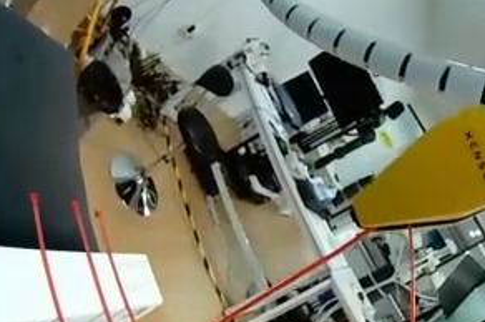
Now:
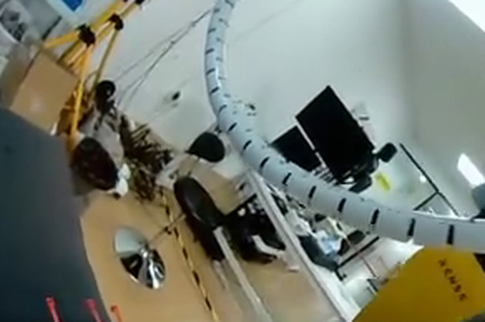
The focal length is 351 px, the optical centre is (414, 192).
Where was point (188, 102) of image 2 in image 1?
[202, 36]
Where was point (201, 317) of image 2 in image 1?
[188, 249]
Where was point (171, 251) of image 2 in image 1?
[167, 180]
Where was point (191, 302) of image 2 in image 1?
[180, 233]
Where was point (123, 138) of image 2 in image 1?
[133, 65]
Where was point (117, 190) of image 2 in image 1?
[120, 115]
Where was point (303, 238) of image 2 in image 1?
[299, 181]
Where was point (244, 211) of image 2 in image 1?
[245, 150]
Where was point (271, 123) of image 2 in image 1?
[283, 64]
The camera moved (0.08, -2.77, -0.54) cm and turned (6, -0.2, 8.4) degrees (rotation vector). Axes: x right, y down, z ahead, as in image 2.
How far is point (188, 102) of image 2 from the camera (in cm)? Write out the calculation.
Match in image 1: (202, 36)
Lens distortion: too large to triangulate
Estimated depth ≈ 238.4 cm
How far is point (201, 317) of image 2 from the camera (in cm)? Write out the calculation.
Match in image 1: (188, 249)
Lens distortion: too large to triangulate
Estimated depth ≈ 166.4 cm
